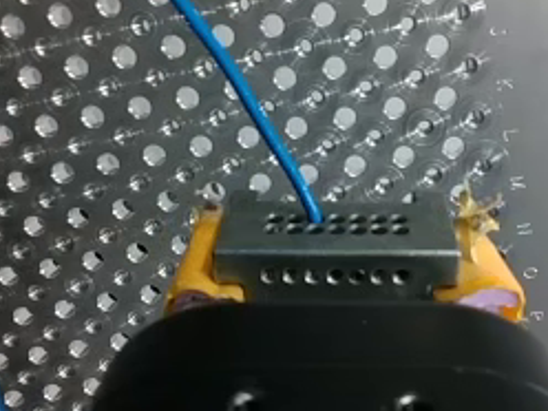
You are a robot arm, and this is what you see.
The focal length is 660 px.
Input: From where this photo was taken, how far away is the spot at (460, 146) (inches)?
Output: 11.3 inches.
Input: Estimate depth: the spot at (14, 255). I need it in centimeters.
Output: 30.9 centimeters.
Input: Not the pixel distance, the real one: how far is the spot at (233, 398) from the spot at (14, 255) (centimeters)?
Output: 25.7 centimeters.
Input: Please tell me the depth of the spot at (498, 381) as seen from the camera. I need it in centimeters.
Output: 7.6 centimeters.
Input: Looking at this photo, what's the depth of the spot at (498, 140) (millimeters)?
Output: 284 millimeters.
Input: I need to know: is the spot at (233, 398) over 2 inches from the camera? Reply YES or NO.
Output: YES.
